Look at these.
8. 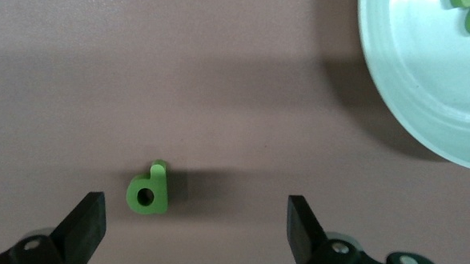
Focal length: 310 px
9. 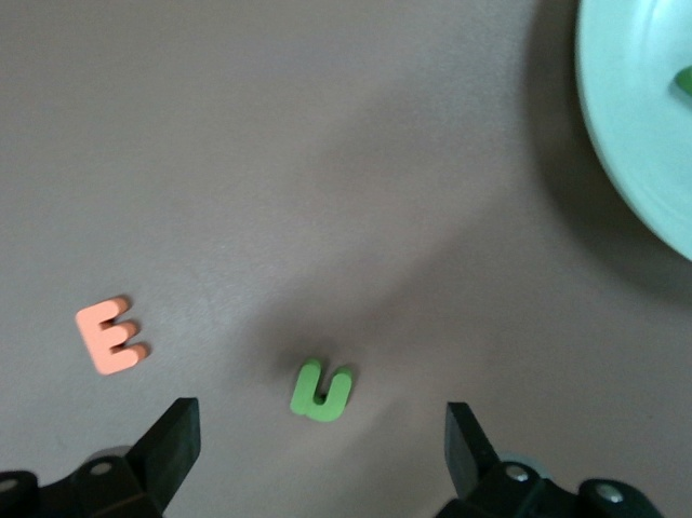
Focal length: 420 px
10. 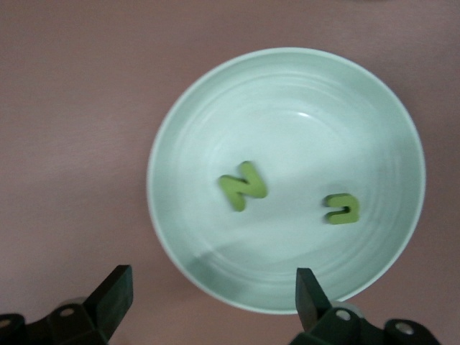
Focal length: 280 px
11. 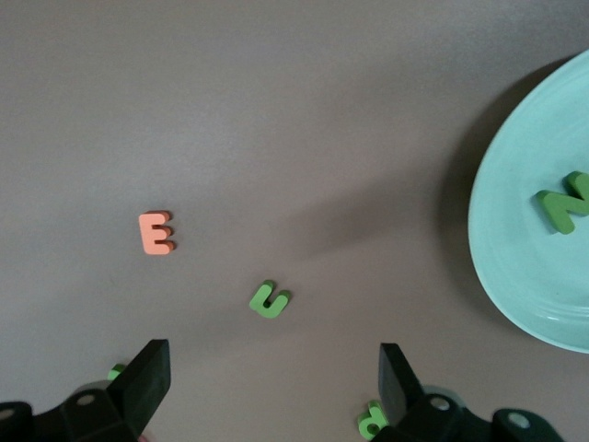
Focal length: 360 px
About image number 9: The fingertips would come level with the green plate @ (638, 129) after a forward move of 0.016 m.
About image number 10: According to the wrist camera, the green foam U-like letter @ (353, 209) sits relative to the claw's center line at 0.031 m up.
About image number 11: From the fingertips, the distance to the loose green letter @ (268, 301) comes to 0.113 m.
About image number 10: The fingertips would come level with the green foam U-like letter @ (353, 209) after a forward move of 0.055 m.
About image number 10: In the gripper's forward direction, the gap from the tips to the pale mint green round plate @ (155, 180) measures 0.047 m.
